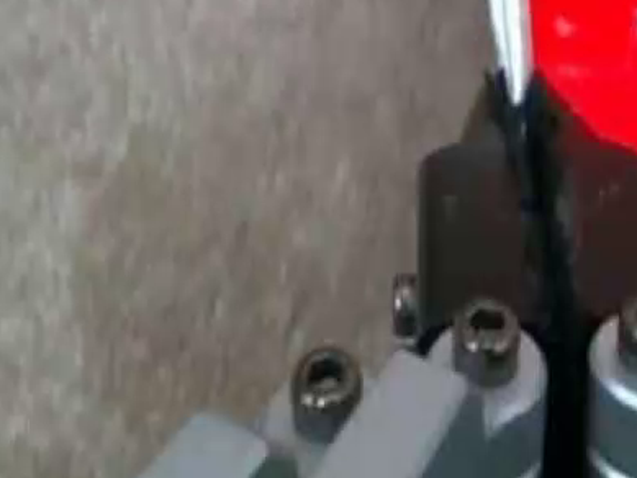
The distance between the camera and the point at <67, 414> comes out to 15.9cm.
From the viewpoint of this photo, the point at <372, 92> is 17.5cm away.
The distance between the lens and the point at <249, 336> is 16.0cm.
The distance from the camera to the point at <164, 4> is 18.6cm.
Looking at the point at <67, 300> and the point at <503, 157>, the camera sits closer to the point at <503, 157>.
Looking through the camera, the point at <205, 10> is about 18.5cm away.
